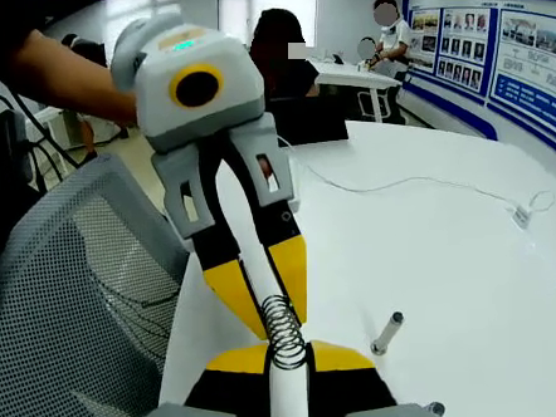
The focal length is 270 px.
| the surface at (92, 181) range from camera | 8.8 in |
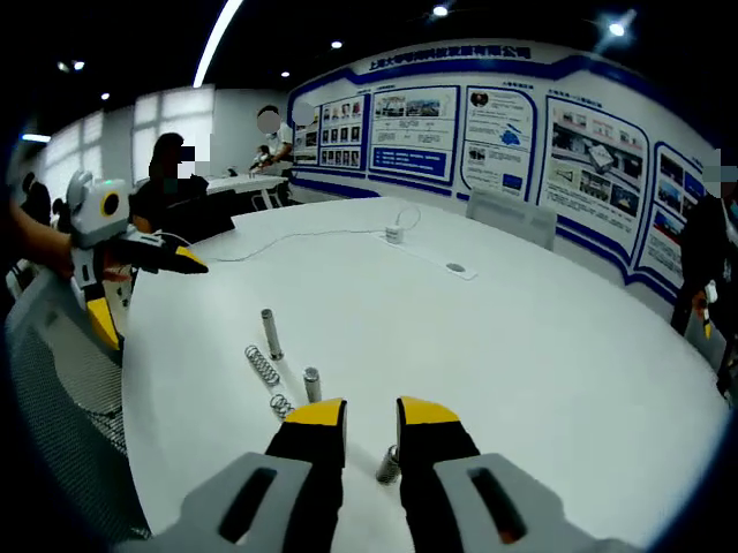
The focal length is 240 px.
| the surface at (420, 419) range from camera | 3.3 in |
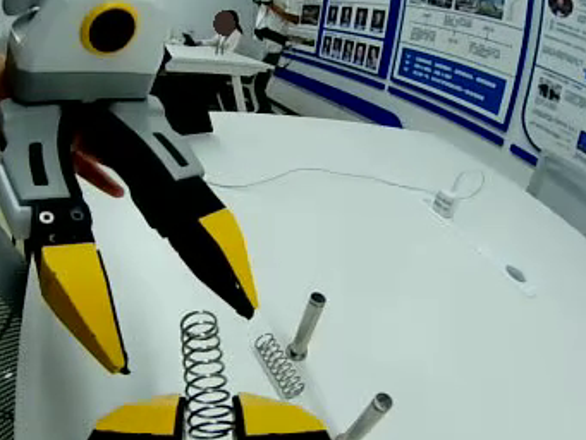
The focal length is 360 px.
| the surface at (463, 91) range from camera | 89.5 in |
